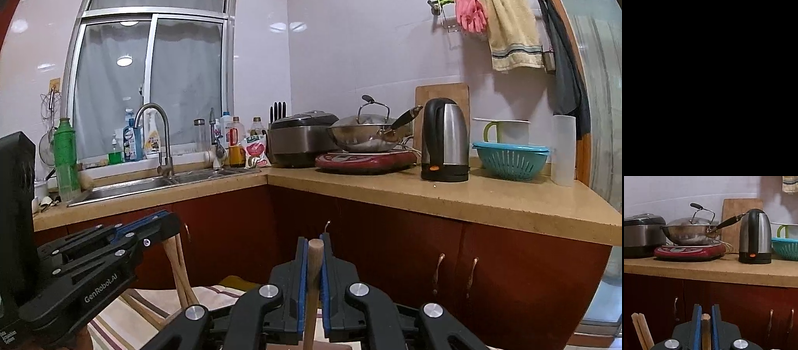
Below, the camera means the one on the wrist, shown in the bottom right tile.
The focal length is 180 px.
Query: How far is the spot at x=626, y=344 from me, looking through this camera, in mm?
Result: 778
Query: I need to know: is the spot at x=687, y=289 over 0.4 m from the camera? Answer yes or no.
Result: yes
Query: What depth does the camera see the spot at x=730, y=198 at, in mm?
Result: 1095
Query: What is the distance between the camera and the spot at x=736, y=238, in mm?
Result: 1043
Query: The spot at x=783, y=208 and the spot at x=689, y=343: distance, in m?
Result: 1.10
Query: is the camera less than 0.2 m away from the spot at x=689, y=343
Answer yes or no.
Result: yes
